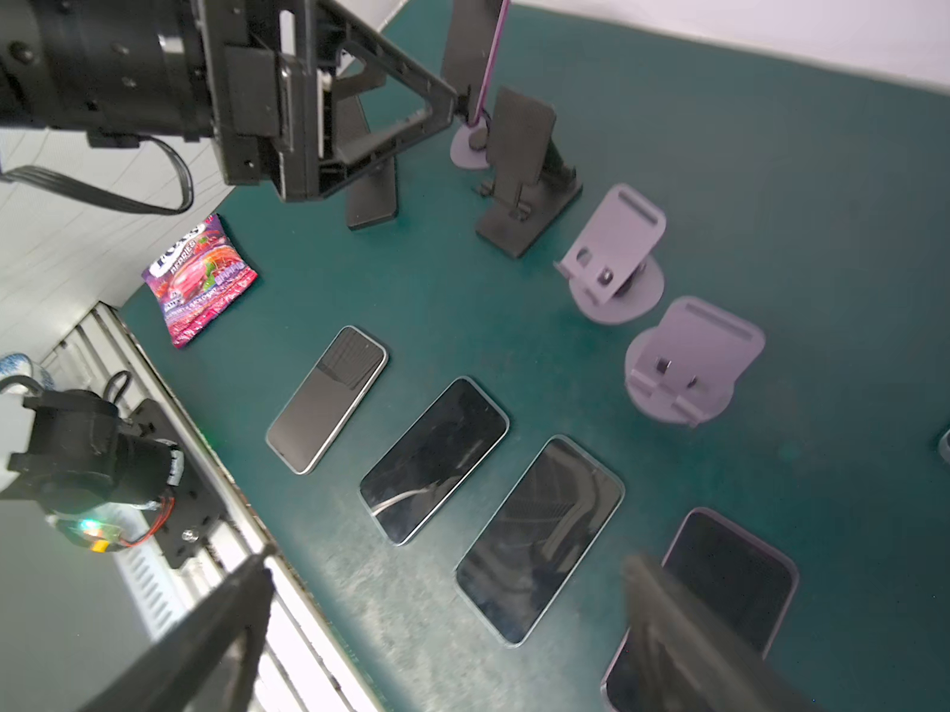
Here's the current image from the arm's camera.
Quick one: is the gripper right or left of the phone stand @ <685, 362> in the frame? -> left
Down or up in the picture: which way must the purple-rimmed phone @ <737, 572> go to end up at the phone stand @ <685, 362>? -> up
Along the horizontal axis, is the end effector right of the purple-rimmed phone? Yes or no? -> no
